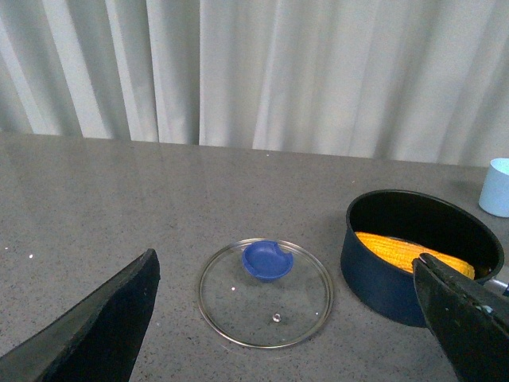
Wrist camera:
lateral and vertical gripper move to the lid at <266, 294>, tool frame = Right: 6mm, then down: 233mm.
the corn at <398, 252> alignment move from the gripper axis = Right: 180mm, then down: 200mm.
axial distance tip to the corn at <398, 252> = 241mm.
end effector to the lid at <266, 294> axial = 203mm.
